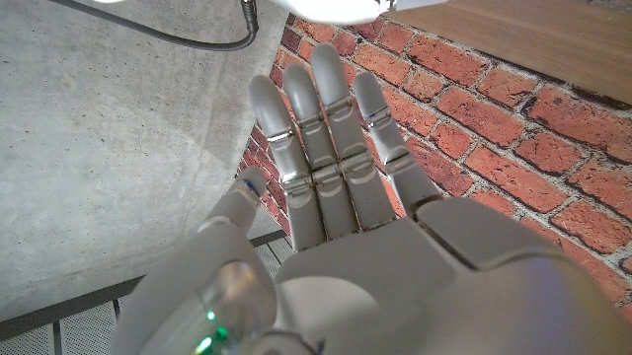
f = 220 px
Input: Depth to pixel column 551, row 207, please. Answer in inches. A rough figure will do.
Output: 18 inches
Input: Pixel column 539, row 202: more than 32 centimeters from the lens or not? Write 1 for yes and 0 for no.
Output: 1
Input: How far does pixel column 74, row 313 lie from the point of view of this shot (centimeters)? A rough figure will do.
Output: 104 centimeters
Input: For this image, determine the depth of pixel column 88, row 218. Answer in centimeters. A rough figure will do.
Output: 91 centimeters
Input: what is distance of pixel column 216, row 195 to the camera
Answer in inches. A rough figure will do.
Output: 51 inches
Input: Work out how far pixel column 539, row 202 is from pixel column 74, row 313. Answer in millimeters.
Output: 1787 millimeters
